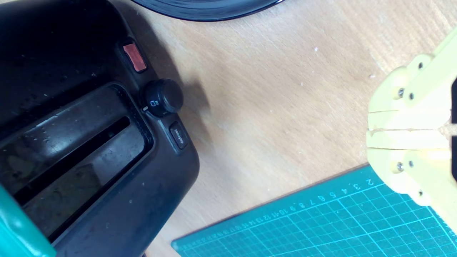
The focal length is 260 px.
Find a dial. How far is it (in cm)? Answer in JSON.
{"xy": [164, 97], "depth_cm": 24.8}
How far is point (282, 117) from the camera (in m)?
0.290
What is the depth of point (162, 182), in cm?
26.3
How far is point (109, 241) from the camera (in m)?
0.209
